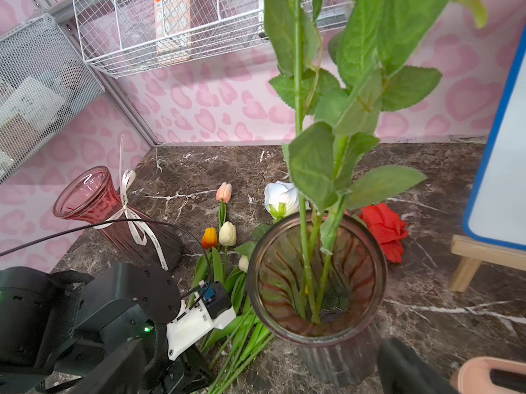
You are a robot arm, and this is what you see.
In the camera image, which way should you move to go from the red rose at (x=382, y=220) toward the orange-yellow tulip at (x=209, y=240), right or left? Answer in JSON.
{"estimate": "left"}
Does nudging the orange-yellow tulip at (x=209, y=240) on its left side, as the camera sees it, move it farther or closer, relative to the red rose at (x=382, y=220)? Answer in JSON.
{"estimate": "closer"}
